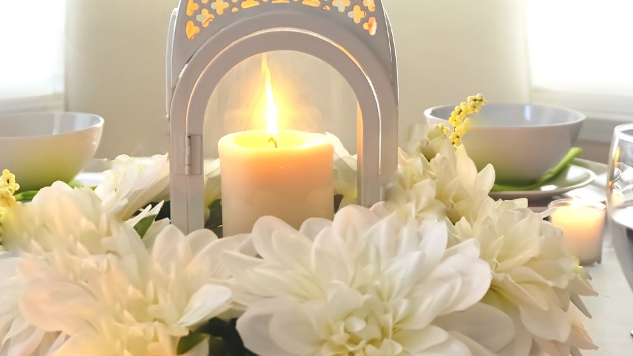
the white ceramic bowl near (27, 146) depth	122 centimetres
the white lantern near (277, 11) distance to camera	93 centimetres
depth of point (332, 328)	80 centimetres
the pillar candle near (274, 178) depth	94 centimetres
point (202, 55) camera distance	94 centimetres
